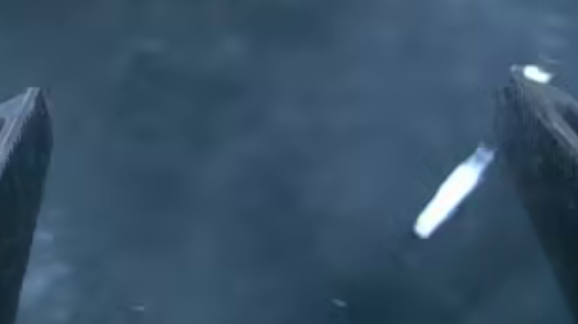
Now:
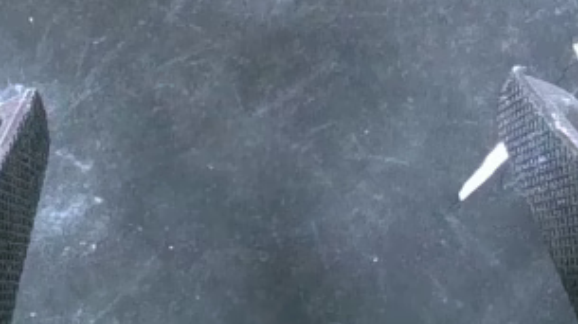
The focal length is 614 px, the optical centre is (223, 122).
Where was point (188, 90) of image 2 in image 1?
[146, 135]
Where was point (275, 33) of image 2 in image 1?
[231, 73]
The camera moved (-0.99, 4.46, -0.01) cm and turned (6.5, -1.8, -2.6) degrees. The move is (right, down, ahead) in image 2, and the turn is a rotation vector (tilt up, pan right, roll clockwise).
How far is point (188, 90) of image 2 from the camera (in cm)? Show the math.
Match in image 1: (146, 135)
Lens distortion: small
Corrected for the turn = (146, 135) rotated by (-6.5, 1.8, 2.6) degrees = (163, 202)
Parallax in y = 202 - 90 = 112 px
Pixels from centre = 202 - 122 = 80 px
Depth = (focal length * move down - pixels from centre * move ahead) / parallax = (614 * 4.46 - 80 * (-0.01)) / 112 = (2738.44 - (-0.8)) / 112 = 2739.24 / 112 = 24.5 cm
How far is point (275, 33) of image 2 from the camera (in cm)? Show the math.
Match in image 1: (231, 73)
Lens distortion: small
Corrected for the turn = (231, 73) rotated by (-6.5, 1.8, 2.6) degrees = (251, 144)
Parallax in y = 144 - 33 = 111 px
Pixels from centre = 144 - 122 = 22 px
Depth = (focal length * move down - pixels from centre * move ahead) / parallax = (614 * 4.46 - 22 * (-0.01)) / 111 = (2738.44 - (-0.22)) / 111 = 2738.66 / 111 = 24.7 cm
